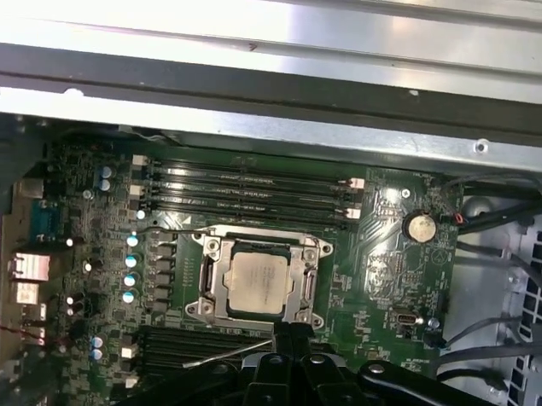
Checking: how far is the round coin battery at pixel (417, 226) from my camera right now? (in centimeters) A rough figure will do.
Approx. 25 cm.
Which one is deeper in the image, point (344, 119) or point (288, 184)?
Point (288, 184).
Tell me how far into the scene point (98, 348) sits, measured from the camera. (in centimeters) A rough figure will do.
Approx. 25 cm.
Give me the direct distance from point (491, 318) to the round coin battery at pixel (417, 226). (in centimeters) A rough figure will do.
Approx. 11 cm.
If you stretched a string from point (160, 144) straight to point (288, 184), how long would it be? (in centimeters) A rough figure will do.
Approx. 10 cm.
